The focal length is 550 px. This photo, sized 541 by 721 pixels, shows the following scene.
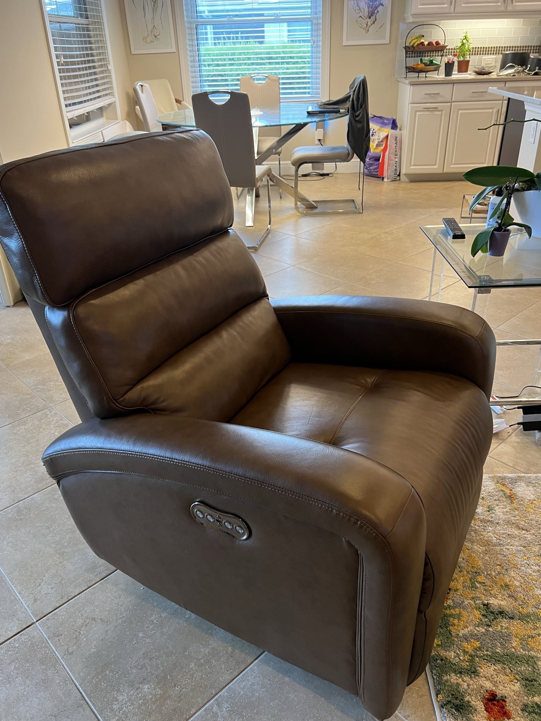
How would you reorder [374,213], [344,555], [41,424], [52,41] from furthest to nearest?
1. [374,213]
2. [52,41]
3. [41,424]
4. [344,555]

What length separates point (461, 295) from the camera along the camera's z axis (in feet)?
9.89

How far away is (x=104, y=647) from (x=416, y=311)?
1.12 meters

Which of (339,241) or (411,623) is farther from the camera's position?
(339,241)

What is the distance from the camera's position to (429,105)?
4.98 m

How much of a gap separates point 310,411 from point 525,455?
92cm

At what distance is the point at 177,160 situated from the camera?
1.32 meters

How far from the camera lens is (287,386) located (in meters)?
1.43

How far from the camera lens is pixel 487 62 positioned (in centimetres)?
530

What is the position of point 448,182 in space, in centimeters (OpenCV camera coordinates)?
(171, -171, 527)

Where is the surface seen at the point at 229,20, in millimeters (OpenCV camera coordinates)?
(-403, -3320, 5359)

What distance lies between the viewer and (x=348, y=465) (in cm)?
85

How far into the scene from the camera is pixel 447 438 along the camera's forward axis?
1.18 meters

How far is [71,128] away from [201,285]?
129 inches

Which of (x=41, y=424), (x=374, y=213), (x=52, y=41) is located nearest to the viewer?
(x=41, y=424)

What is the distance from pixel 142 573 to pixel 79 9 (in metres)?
4.58

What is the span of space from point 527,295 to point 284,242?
1646 millimetres

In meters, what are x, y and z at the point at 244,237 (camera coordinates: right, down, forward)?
(-0.19, -0.89, 3.99)

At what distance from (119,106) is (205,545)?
505 cm

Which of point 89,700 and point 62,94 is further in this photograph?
point 62,94

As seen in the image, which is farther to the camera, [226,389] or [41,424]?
[41,424]

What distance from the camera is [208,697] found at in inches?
45.1

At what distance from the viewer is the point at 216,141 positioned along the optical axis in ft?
11.3
